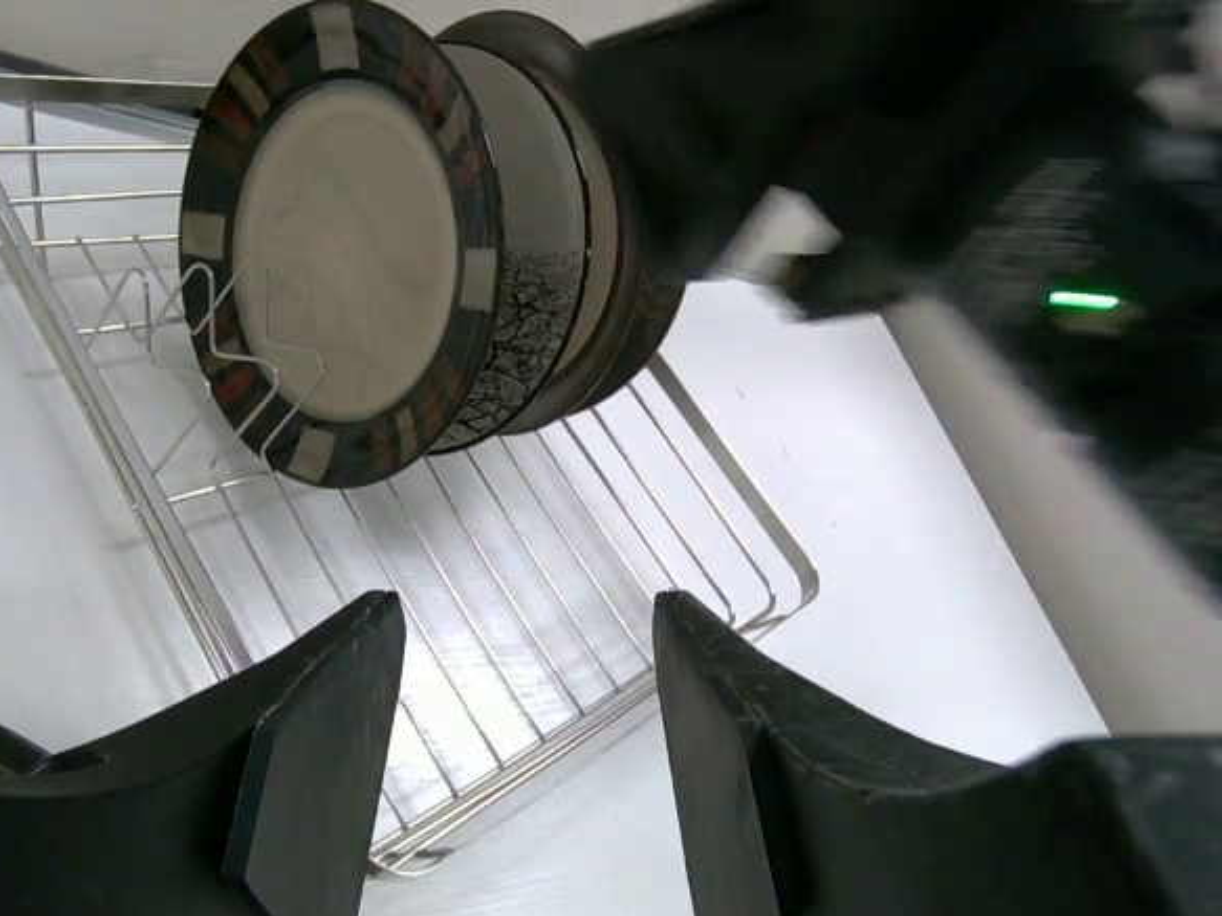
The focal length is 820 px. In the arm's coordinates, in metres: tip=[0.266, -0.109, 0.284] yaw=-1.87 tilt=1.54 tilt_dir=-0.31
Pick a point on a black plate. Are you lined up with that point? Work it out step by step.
Black plate: at (321, 42)
Where the gripper would land, going straight down: (248, 901)
Gap right in the image ≈ -0.072 m (measured in the arm's xy plane; from this camera angle, the point appears right of the landing spot)
Gap up in the image ≈ 0.312 m
Image right, in the arm's axes = (cos(yaw), sin(yaw)) = (cos(-1.87), sin(-1.87)) = (-0.295, -0.956)
Image up, in the arm's axes = (-sin(yaw), cos(yaw)) = (0.956, -0.295)
Move = gap right × image right + gap up × image up = -0.072 × (-0.295, -0.956) + 0.312 × (0.956, -0.295) = (0.320, -0.023) m
Target = tip + move = (0.266, -0.109) + (0.320, -0.023) = (0.586, -0.132) m
Length of the move = √(0.320² + (-0.023)²) = 0.321 m
Lined up (within 0.02 m)? 0.321 ≥ 0.02, so no
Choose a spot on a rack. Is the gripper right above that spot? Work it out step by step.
Rack: at (525, 550)
Where the gripper would land, going straight down: (248, 901)
Gap right in the image ≈ 0.122 m
Gap up in the image ≈ 0.214 m
Image right, in the arm's axes = (cos(yaw), sin(yaw)) = (cos(-1.87), sin(-1.87)) = (-0.295, -0.956)
Image up, in the arm's axes = (-sin(yaw), cos(yaw)) = (0.956, -0.295)
Move = gap right × image right + gap up × image up = 0.122 × (-0.295, -0.956) + 0.214 × (0.956, -0.295) = (0.169, -0.180) m
Target = tip + move = (0.266, -0.109) + (0.169, -0.180) = (0.435, -0.289) m
Length of the move = √(0.169² + (-0.180)²) = 0.247 m
Lined up (within 0.02 m)? 0.247 ≥ 0.02, so no
